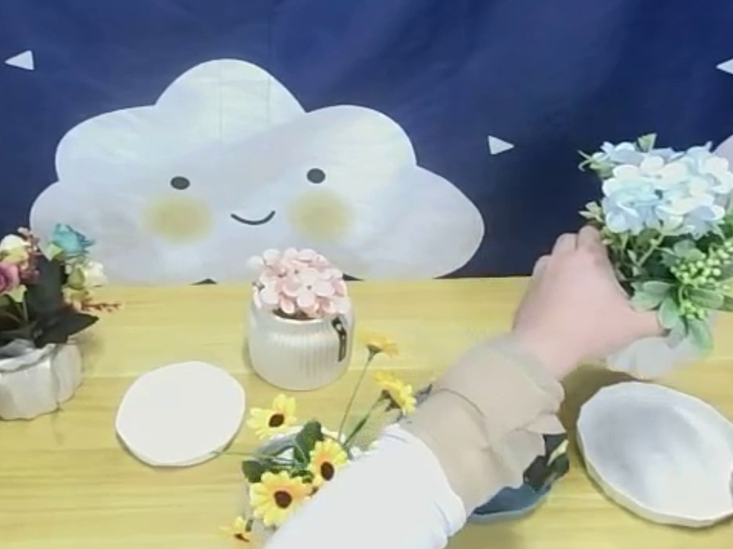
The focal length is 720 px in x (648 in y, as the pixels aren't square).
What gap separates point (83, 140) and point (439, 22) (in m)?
0.350

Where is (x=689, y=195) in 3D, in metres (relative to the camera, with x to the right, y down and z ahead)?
(0.207, -0.057, 0.471)

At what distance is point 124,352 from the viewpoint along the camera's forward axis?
2.345 ft

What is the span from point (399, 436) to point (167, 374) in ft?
0.958

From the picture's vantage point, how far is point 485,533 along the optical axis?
0.580 m

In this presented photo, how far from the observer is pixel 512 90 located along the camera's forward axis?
25.78 inches

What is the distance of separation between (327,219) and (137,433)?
28.6 centimetres

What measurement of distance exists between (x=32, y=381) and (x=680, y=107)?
2.082ft

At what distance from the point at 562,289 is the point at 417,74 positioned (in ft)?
0.894

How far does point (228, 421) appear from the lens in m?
0.635

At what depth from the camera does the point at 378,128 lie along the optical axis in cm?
67.5

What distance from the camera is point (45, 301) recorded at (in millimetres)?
611

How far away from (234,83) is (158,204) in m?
0.167

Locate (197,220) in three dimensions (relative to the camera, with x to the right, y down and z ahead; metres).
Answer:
(-0.172, -0.060, 0.727)

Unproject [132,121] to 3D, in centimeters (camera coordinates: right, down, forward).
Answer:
(-21.7, -15.6, 64.5)

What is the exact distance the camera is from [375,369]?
0.553 metres

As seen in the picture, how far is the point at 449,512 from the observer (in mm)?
420

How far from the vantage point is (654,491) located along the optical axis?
2.045 feet
